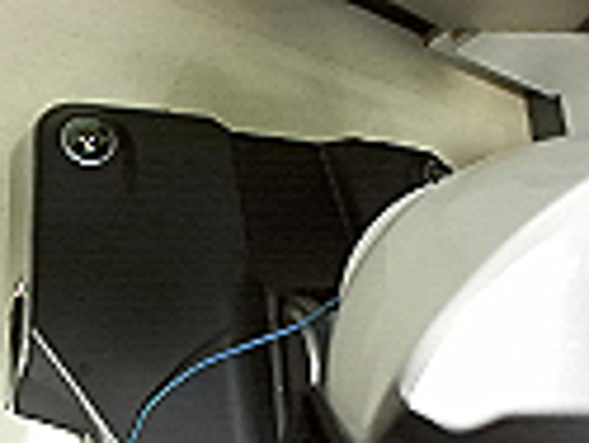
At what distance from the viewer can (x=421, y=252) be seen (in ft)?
0.521

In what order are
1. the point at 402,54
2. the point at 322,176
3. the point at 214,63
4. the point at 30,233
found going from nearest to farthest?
the point at 30,233 → the point at 322,176 → the point at 214,63 → the point at 402,54

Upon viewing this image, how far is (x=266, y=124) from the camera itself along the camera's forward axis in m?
0.945

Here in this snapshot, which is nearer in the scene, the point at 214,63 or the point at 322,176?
the point at 322,176

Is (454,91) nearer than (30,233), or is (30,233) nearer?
(30,233)

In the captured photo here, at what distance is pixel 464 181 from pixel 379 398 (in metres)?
0.095

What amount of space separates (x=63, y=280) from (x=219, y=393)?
18.8 cm

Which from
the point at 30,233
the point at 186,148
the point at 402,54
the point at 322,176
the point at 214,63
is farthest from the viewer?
the point at 402,54

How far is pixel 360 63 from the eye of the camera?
1.147 metres

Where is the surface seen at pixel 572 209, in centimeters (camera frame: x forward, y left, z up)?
(13.9, -8.7, 0.4)

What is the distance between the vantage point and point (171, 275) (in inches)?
17.56

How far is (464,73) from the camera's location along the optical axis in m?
1.378

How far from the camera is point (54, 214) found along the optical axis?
0.418m

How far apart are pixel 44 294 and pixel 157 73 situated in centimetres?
57.9

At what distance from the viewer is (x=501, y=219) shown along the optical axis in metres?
0.142

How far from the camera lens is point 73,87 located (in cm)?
74.2

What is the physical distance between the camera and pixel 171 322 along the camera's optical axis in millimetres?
428

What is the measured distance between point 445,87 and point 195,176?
1.049 m

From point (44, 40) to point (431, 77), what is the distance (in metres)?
1.016

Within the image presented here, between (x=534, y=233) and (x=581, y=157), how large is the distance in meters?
0.040

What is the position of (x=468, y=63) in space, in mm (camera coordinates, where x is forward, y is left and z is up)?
(1348, -532, 485)

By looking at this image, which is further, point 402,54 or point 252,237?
point 402,54

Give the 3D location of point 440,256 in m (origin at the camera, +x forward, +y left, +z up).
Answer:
(0.148, -0.049, -0.012)
